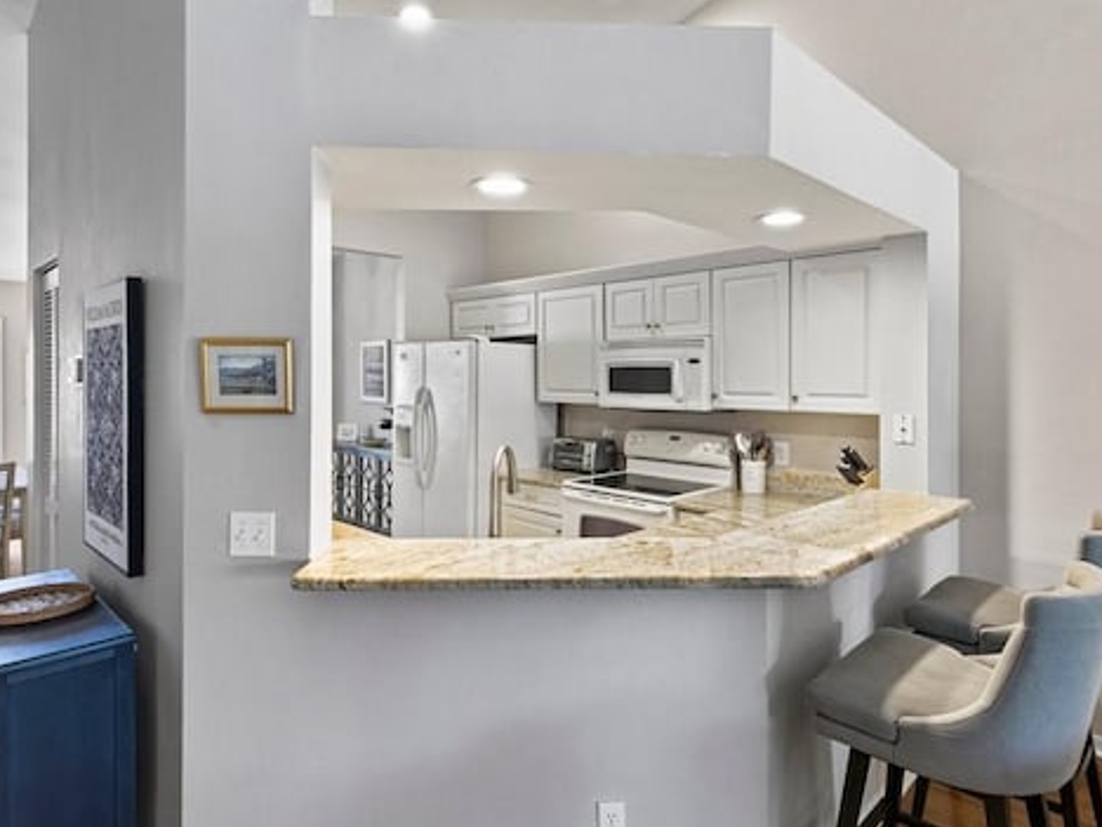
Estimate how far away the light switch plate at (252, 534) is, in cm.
172.0
